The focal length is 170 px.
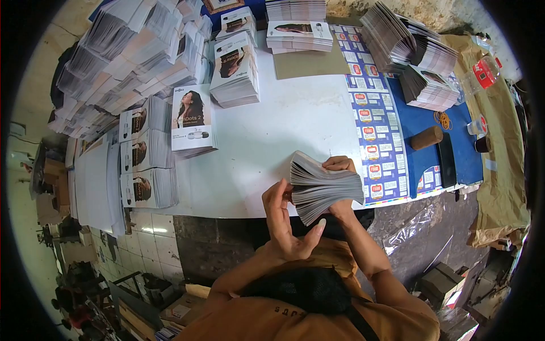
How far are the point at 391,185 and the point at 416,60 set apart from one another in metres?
0.376

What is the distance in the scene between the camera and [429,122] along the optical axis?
1.147ft

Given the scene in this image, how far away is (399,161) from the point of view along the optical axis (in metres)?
0.364

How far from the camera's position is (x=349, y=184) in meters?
0.218

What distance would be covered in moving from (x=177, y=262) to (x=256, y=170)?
4.755 feet

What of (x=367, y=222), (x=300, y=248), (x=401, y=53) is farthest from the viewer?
(x=367, y=222)

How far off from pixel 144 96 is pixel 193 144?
239 millimetres

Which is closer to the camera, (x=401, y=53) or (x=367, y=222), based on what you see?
(x=401, y=53)

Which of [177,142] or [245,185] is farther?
[245,185]

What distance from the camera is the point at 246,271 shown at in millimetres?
322

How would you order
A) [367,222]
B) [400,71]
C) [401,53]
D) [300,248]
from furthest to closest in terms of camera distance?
[367,222]
[400,71]
[401,53]
[300,248]

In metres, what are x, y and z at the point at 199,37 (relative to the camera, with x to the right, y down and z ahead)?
(-0.212, -0.384, 0.365)

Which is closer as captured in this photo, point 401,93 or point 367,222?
point 401,93

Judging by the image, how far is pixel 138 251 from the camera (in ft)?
4.323

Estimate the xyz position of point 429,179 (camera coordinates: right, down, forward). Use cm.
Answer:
(44.3, 2.9, 34.0)

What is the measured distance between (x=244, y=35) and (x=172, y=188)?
17.65 inches

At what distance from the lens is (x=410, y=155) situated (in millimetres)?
357

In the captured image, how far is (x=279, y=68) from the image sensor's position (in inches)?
16.48

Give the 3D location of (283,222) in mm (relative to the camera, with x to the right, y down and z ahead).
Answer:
(16, 76, 242)

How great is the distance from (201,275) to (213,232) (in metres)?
0.442

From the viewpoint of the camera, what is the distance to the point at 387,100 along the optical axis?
0.378 metres

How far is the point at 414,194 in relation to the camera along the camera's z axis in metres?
0.349

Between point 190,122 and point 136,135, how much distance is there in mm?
218
